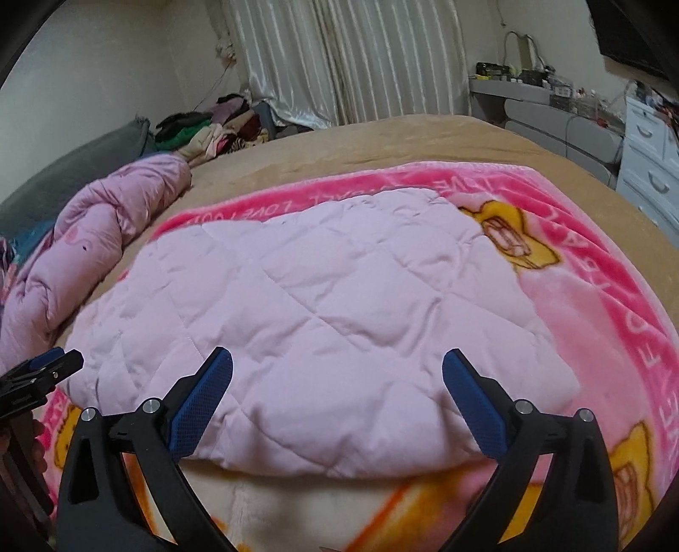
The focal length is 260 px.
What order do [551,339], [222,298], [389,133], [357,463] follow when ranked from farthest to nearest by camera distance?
[389,133]
[222,298]
[551,339]
[357,463]

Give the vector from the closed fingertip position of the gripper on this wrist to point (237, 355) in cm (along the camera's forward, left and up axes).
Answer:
(3.2, 6.9, -1.5)

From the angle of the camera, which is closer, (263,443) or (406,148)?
(263,443)

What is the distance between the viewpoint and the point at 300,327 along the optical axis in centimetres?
16.7

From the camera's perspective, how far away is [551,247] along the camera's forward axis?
0.26 metres

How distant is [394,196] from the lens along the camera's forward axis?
0.951 ft

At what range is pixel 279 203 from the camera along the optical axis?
533 mm

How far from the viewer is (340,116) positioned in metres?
2.10

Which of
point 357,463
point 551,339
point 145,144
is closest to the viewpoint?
point 357,463

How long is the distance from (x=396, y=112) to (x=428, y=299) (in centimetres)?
255.8

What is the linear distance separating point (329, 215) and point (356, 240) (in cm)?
6.1

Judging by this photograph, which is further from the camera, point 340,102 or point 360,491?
point 340,102

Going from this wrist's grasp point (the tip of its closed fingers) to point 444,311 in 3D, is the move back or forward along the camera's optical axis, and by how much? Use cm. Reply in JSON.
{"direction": "forward", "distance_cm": 3.4}

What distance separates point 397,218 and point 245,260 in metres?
0.15

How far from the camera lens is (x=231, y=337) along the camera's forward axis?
17.0 cm

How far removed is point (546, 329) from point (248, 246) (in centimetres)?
27.4

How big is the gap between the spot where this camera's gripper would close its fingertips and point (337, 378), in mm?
21

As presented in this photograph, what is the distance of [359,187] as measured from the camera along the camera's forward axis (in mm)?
505

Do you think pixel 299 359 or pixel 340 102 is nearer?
pixel 299 359

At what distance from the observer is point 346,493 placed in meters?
0.13

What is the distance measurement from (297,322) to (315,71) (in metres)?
2.51

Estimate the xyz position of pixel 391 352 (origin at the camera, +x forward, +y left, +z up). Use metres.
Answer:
(0.148, -0.032, -0.044)

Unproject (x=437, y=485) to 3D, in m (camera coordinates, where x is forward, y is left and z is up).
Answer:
(0.129, -0.069, -0.144)

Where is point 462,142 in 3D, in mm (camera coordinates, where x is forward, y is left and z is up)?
(692, -406, 443)

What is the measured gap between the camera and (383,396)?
127 mm

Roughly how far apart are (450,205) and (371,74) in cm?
239.3

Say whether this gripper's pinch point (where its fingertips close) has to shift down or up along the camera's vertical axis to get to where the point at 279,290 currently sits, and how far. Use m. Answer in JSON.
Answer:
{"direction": "up", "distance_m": 0.028}
